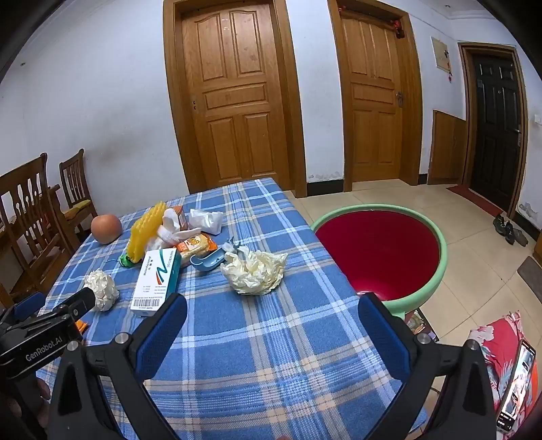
[request] Between the spot at pixel <203, 231> and the spot at pixel <314, 94>, which is further from where the shot was taken?
a: the spot at pixel <203, 231> b: the spot at pixel <314, 94>
[reply] b
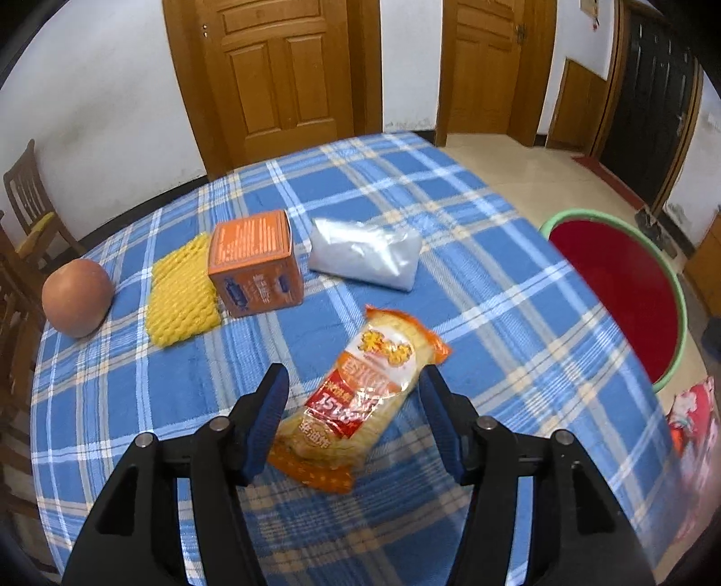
[request] Between the spot at pixel <454, 460> and the spot at pixel <444, 135>, which is further from where the shot was taken?
a: the spot at pixel <454, 460> b: the spot at pixel <444, 135>
[reply] b
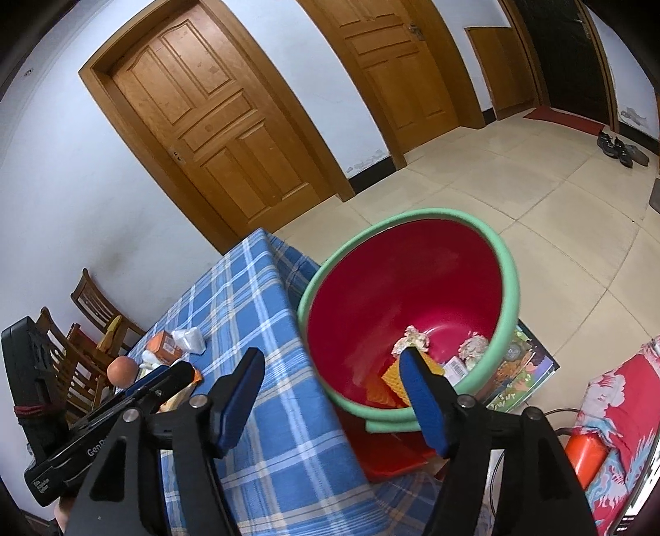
[request] Between the spot at pixel <288, 264> and the spot at pixel <430, 250>, which is further from where the shot was taken?
a: the spot at pixel <430, 250> b: the spot at pixel <288, 264>
[reply] b
